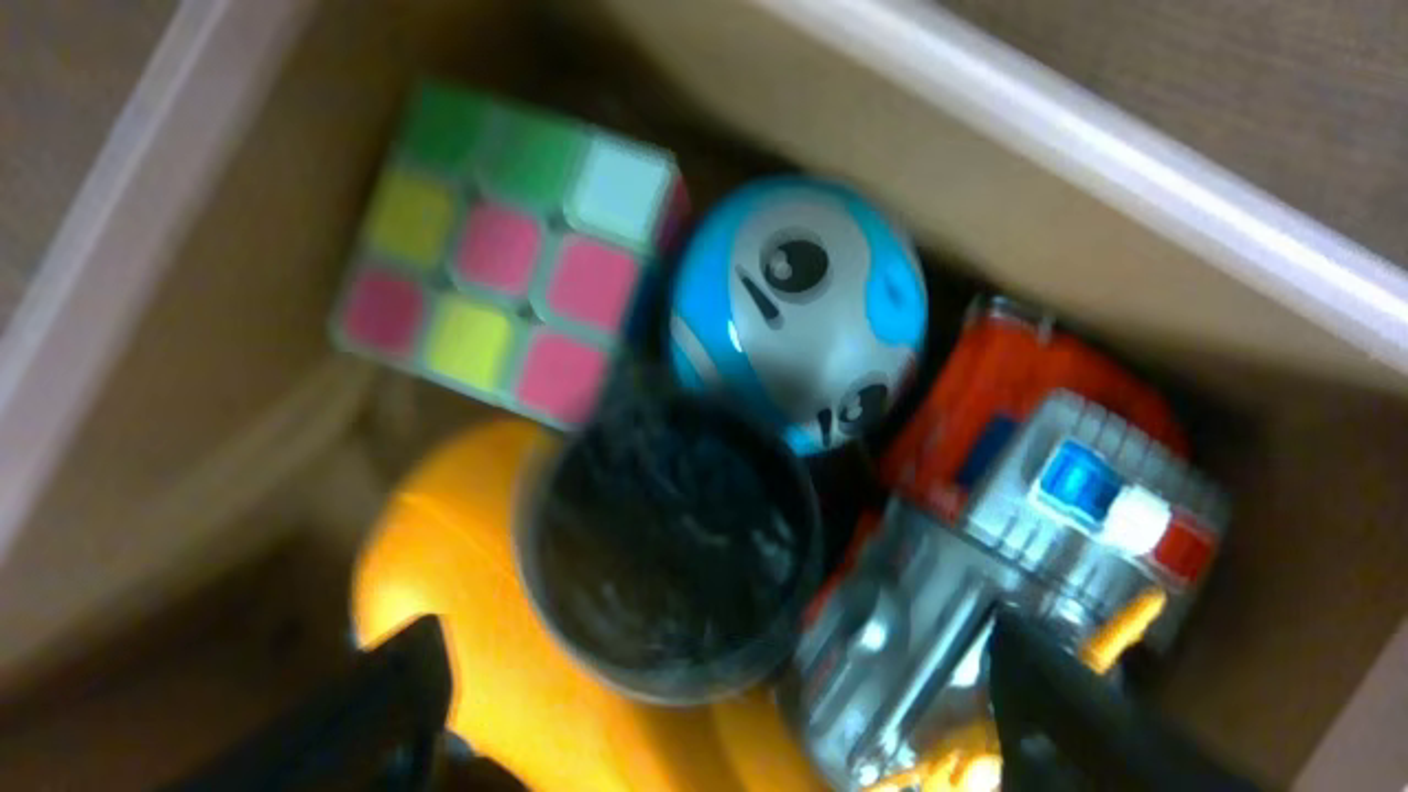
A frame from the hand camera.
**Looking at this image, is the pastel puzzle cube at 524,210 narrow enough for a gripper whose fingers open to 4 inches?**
Yes.

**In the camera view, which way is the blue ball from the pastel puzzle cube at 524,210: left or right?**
Right.

